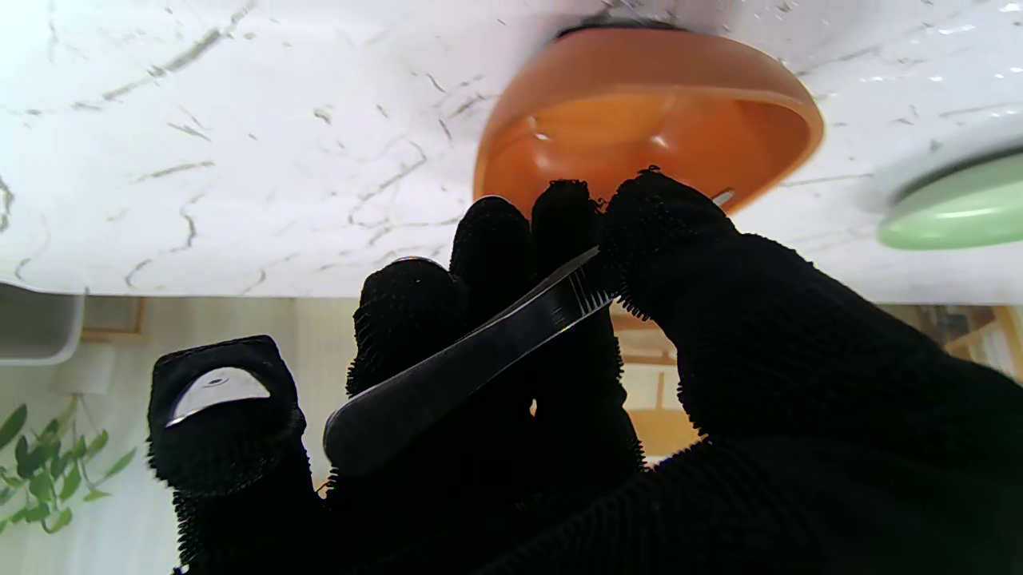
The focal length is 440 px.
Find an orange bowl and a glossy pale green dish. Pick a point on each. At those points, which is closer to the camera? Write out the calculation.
Orange bowl: pixel (673, 109), depth: about 14.3 cm
Glossy pale green dish: pixel (981, 224), depth: about 22.1 cm
Depths: 14.3 < 22.1
Closer: orange bowl
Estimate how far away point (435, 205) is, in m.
0.24
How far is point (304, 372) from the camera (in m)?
0.56
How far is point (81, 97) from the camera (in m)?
0.16
